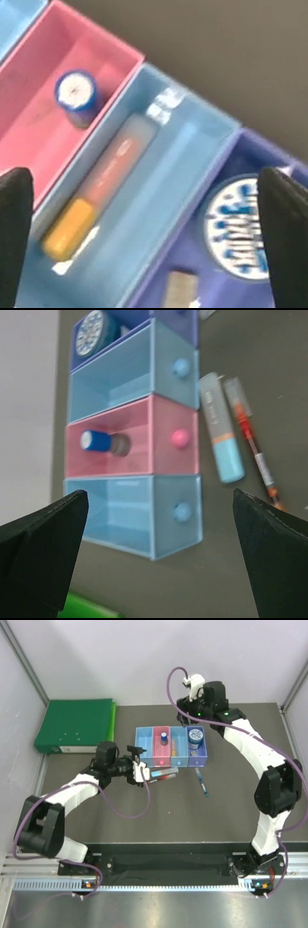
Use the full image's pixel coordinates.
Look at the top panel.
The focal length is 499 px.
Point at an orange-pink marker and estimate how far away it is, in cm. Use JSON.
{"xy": [96, 190], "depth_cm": 36.3}
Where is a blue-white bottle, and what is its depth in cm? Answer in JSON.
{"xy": [75, 91], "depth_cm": 32.1}
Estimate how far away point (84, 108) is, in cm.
32.3
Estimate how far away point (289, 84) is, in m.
0.388
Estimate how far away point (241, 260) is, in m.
0.292
